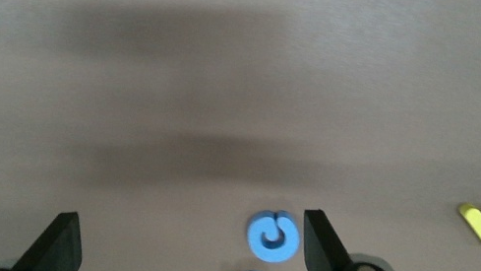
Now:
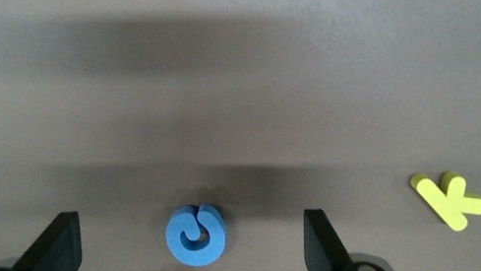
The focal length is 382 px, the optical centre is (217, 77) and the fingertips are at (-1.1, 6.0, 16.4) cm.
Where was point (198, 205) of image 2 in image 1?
[275, 211]
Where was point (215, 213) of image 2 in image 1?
[292, 219]
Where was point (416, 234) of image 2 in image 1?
[460, 254]
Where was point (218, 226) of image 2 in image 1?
[294, 230]
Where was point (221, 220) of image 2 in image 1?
[296, 225]
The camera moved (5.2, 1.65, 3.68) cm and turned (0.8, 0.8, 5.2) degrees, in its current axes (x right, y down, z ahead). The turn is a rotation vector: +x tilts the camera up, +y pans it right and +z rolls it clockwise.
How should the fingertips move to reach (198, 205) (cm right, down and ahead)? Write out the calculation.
In image 1: (275, 211)
Lens distortion: small
Corrected for the turn = (275, 211) rotated by (-0.8, -0.8, -5.2) degrees = (282, 211)
Shift in x = 282 − 198 = 84 px
Pixels from centre = 282 − 217 = 65 px
Depth = (focal length × move right − pixels from centre × move ahead) ÷ shift = (382 × 5.2 − 65 × 3.68) ÷ 84 = (1986.4 − 239.2) ÷ 84 = 1747.2 ÷ 84 = 20.8 cm
Right of the camera = (x − centre x) × depth ÷ focal length = (198 − 217) × 20.8 ÷ 382 = -1.0 cm
Down from the camera = (y − centre y) × depth ÷ focal length = (205 − 77) × 20.8 ÷ 382 = 7.0 cm
From the fingertips = (right, down, depth) − fingertips = (-1.0, 7.0, 20.8) − (-1.1, 6.0, 16.4) = (0.1, 1.0, 4.4) cm
Between the fingers? no
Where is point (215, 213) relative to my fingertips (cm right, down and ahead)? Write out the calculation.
In image 1: (292, 219)
Lens distortion: small
Corrected for the turn = (292, 219) rotated by (-0.8, -0.8, -5.2) degrees = (300, 218)
Shift in x = 300 − 215 = 85 px
Pixels from centre = 300 − 217 = 83 px
Depth = (focal length × move right − pixels from centre × move ahead) ÷ shift = (382 × 5.2 − 83 × 3.68) ÷ 85 = (1986.4 − 305.44) ÷ 85 = 1680.96 ÷ 85 = 19.8 cm
Right of the camera = (x − centre x) × depth ÷ focal length = (215 − 217) × 19.8 ÷ 382 = -0.1 cm
Down from the camera = (y − centre y) × depth ÷ focal length = (213 − 77) × 19.8 ÷ 382 = 7.0 cm
From the fingertips = (right, down, depth) − fingertips = (-0.1, 7.0, 19.8) − (-1.1, 6.0, 16.4) = (1.0, 1.0, 3.4) cm
Between the fingers? no
